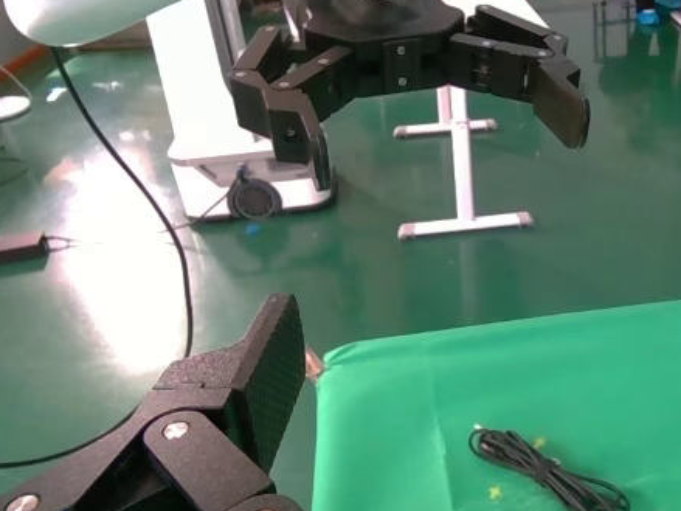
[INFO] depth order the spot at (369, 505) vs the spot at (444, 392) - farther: the spot at (444, 392)
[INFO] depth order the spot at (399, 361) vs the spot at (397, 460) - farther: the spot at (399, 361)
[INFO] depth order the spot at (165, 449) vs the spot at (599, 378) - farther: the spot at (599, 378)
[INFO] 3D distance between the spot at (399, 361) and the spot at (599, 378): 25.4 centimetres
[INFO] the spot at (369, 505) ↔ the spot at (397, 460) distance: 6.3 centimetres
